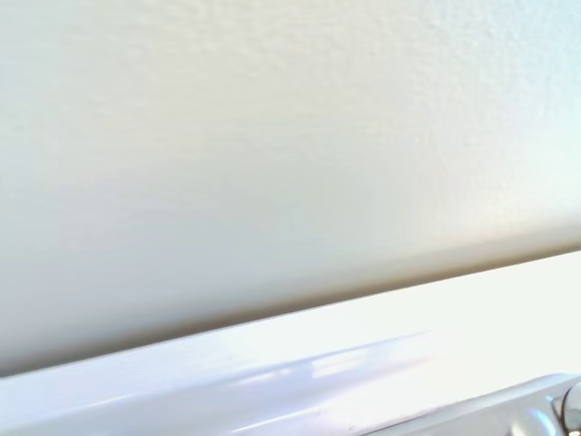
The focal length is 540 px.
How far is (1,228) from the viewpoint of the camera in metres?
0.15

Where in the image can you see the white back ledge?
(300, 364)
